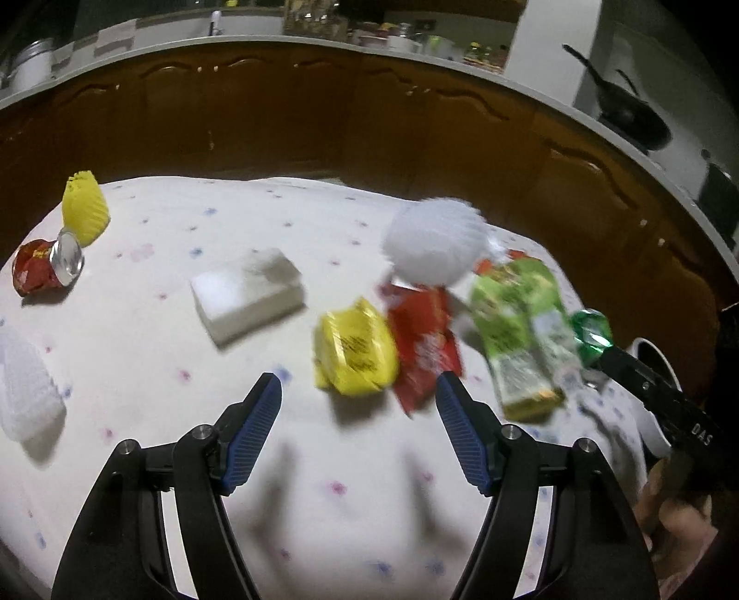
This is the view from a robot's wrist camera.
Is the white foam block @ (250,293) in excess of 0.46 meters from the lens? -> no
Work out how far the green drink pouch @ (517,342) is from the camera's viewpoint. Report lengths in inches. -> roughly 7.9 inches
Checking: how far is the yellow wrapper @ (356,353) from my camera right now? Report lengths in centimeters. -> roughly 15.8 centimeters
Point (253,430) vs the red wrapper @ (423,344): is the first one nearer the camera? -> yes
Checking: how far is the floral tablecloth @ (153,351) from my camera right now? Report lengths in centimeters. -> roughly 16.9 centimeters
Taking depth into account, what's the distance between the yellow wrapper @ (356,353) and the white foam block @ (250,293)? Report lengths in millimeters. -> roughly 86 millimeters
